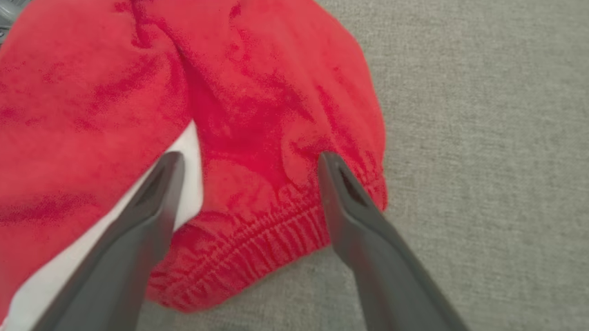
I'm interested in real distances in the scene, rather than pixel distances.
Please estimate how far the spot at pixel (176, 27) lies from the spot at pixel (369, 227). Tell me briefly.
Answer:
Roughly 9.5 centimeters.
For this image, is the camera closer to the spot at pixel (369, 227) or not, when compared with the spot at pixel (177, 21)?
Answer:
yep
Is the spot at pixel (398, 50) less than 30 centimeters from the camera?
Answer:
yep
